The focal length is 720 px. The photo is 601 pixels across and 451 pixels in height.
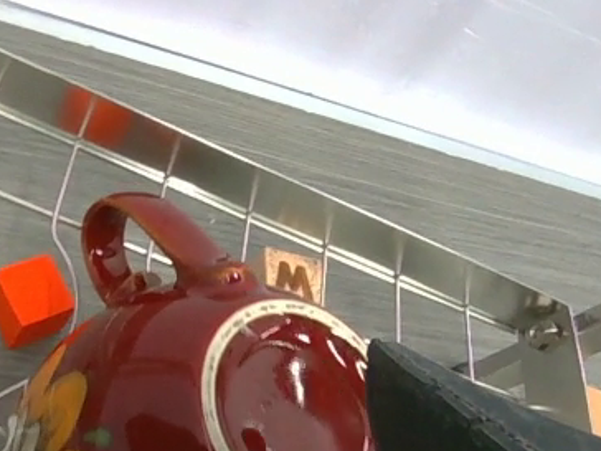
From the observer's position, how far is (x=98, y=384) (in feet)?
0.541

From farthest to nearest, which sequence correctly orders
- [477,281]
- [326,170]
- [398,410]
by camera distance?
[326,170] → [477,281] → [398,410]

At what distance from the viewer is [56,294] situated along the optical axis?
26.0 centimetres

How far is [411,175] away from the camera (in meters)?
0.457

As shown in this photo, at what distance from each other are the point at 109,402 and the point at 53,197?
17.5 cm

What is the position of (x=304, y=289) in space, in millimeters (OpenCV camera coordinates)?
(1, 29, 322)

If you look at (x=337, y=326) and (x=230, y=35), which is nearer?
(x=337, y=326)

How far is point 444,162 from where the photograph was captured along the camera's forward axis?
18.91 inches

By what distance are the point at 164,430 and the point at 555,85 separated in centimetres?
41.5

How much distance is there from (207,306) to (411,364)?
0.199 ft

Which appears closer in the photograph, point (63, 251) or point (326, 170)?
point (63, 251)

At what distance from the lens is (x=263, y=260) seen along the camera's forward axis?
12.65 inches

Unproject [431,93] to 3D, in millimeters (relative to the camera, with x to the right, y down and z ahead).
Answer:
(81, -84, 488)

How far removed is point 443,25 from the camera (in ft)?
1.454

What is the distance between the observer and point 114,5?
0.390m

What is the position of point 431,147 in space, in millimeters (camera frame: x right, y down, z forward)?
(83, -50, 495)

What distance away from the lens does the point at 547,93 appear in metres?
0.502

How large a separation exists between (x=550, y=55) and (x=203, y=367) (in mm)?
383

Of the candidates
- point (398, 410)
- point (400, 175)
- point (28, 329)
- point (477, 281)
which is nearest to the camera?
point (398, 410)

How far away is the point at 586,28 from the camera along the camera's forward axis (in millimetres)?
461

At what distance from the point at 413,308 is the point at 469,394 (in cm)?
28.3

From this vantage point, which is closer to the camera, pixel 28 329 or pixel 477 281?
pixel 28 329

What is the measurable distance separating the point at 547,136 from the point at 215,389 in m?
0.438
